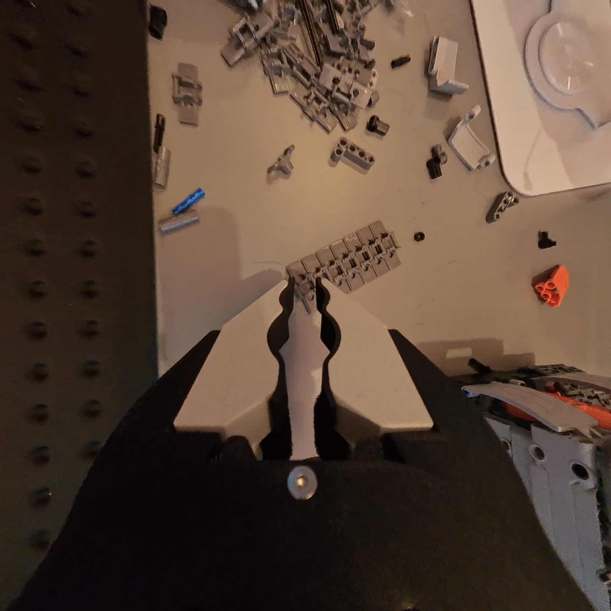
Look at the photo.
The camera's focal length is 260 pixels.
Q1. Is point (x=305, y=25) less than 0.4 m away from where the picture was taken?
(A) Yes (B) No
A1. A

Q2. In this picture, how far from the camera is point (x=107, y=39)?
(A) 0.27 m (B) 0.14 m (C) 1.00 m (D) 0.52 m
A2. B

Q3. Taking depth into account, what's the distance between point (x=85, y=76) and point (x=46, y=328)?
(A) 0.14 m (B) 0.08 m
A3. A

